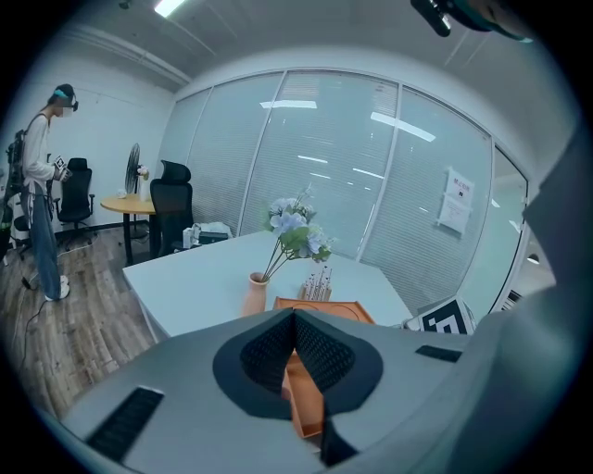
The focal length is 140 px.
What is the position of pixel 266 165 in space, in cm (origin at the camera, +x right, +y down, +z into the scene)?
(-27.0, -64.3, 116.9)

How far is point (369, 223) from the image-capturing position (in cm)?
100.7

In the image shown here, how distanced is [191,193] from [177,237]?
43.9 cm

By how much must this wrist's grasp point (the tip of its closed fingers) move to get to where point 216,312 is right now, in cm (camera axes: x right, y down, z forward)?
(-21.3, 14.2, 19.4)

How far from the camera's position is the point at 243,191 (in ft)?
4.190

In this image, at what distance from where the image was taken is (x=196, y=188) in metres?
1.472

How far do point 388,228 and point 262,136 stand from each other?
1.368 metres

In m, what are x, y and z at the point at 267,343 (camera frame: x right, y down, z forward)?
(-0.016, 0.060, 0.065)

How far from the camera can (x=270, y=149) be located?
1.138 m

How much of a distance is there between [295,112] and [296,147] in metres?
0.373

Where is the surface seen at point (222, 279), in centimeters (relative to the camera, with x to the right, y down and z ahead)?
(-25.2, 14.7, 43.7)

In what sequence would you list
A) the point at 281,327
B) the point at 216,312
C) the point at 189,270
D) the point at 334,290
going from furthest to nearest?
the point at 334,290
the point at 189,270
the point at 216,312
the point at 281,327

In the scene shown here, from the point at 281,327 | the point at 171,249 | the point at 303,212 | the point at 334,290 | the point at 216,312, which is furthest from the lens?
the point at 171,249

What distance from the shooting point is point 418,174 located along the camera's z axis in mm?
840

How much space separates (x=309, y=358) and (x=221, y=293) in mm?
392

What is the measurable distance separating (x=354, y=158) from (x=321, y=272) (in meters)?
0.957

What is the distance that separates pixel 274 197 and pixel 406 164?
3.682 ft

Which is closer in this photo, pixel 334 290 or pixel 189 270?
pixel 189 270

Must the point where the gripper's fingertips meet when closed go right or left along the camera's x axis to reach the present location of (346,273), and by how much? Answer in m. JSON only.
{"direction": "right", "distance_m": 0.288}

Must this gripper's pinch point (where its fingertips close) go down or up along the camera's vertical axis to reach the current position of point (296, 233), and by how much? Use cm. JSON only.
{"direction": "up", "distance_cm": 5.7}

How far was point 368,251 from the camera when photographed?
1.041m

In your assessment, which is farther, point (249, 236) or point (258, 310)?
point (249, 236)

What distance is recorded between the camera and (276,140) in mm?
1107

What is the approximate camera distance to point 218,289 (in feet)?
1.261

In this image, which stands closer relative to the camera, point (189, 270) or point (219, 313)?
point (219, 313)

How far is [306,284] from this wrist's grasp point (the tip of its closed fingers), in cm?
35.3

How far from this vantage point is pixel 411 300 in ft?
3.193
